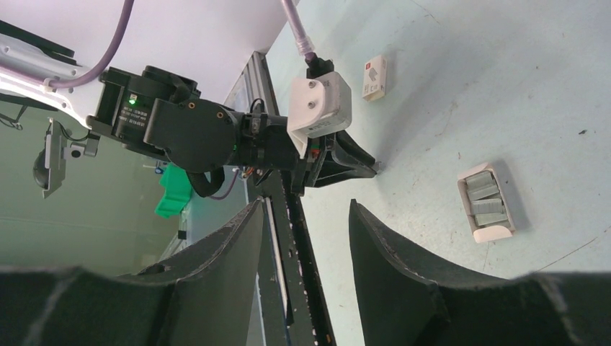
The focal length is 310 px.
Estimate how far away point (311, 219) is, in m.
0.47
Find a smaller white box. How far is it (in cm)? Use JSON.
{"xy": [374, 79], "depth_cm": 40.9}
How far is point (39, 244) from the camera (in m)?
1.45
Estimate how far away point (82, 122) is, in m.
0.30
